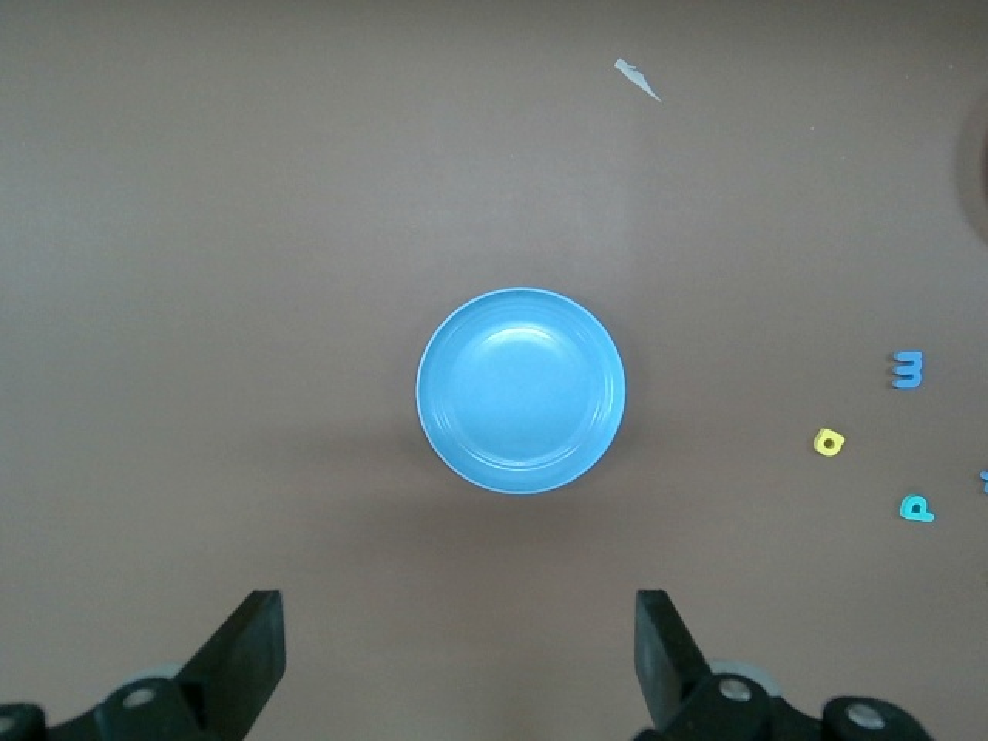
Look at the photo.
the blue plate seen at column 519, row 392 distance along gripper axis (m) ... 0.42
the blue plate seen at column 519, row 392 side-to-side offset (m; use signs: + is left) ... -0.03
